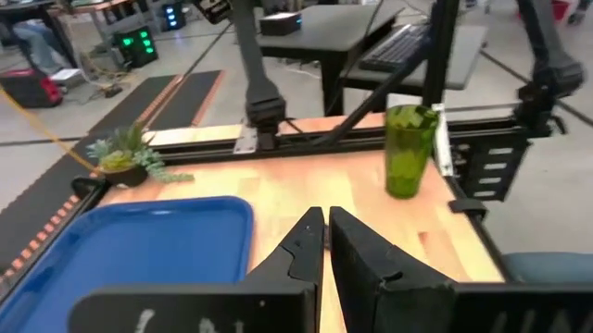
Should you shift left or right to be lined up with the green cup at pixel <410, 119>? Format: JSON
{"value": "right"}
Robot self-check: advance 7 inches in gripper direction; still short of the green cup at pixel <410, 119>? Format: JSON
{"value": true}
